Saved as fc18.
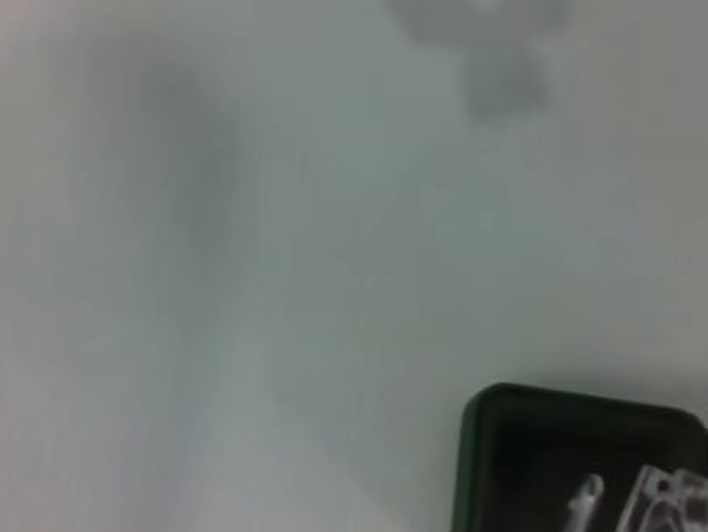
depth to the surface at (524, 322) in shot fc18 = 28 cm
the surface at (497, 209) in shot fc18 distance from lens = 29 cm
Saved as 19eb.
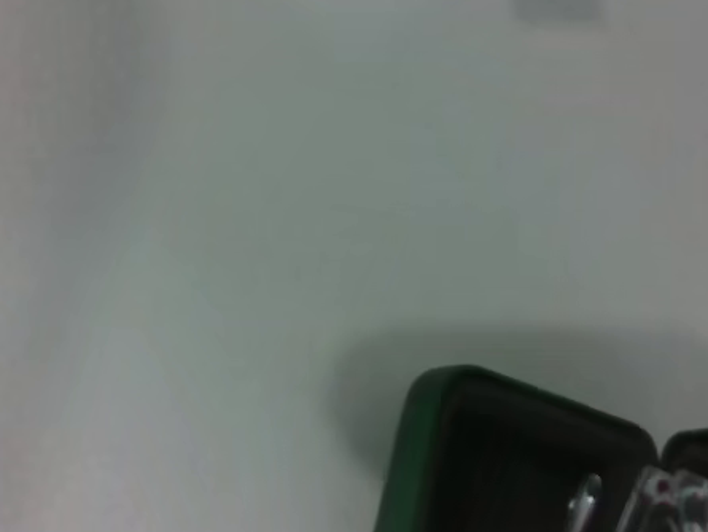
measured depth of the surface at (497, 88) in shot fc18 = 30 cm
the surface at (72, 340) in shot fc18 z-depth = 27 cm
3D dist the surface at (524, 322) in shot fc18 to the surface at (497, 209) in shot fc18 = 4 cm
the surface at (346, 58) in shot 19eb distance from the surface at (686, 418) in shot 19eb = 13 cm
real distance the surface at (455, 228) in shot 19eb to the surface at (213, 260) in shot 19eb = 6 cm
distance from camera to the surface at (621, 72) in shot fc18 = 31 cm
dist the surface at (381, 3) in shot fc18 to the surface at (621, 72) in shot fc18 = 8 cm
